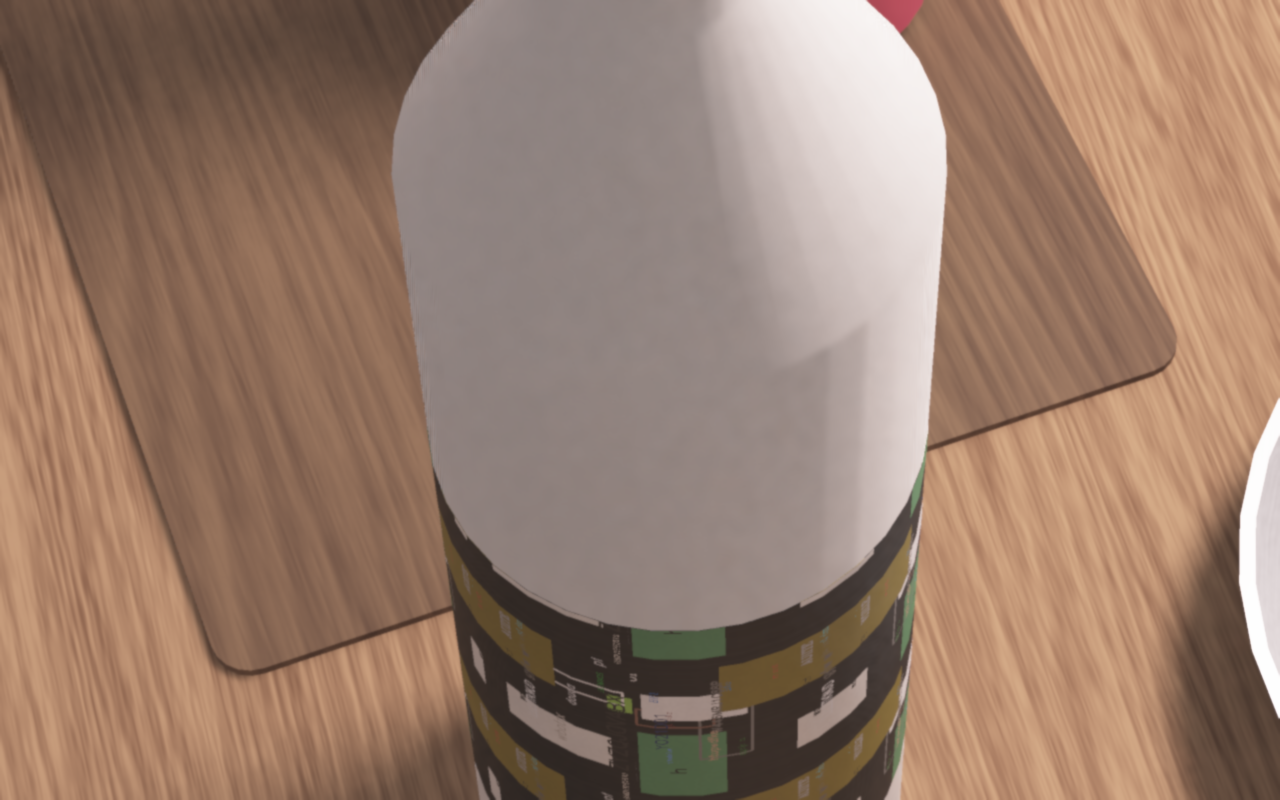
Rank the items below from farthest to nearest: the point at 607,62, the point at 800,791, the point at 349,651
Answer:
1. the point at 349,651
2. the point at 800,791
3. the point at 607,62

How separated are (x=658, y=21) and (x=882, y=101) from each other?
0.163 feet

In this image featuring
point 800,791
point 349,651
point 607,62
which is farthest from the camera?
point 349,651

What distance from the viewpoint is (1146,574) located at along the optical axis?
32.32 inches

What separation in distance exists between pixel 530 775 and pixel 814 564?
102mm

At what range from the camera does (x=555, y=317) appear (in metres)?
0.57

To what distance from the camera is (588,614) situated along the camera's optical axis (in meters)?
0.64

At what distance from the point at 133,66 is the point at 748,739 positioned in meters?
0.30

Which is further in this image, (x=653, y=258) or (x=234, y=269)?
(x=234, y=269)

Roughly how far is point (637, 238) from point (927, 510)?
0.919 feet

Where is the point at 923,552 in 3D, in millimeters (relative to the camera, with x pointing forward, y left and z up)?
(825, -62, -33)

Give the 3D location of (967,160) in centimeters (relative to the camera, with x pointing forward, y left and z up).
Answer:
(87.7, -7.6, 5.6)

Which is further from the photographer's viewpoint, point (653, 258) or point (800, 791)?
point (800, 791)

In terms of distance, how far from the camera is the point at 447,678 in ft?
2.66

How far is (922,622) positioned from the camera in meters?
0.82

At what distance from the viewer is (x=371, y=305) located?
0.86m

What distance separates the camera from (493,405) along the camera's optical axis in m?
0.60

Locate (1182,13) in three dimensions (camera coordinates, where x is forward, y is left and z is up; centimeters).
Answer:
(90.1, -13.0, 9.2)

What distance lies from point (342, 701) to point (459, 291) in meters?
0.24

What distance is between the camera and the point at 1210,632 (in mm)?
813

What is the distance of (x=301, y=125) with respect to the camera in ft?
2.91

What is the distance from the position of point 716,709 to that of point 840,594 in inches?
1.33

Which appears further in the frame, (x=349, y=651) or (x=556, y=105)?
(x=349, y=651)
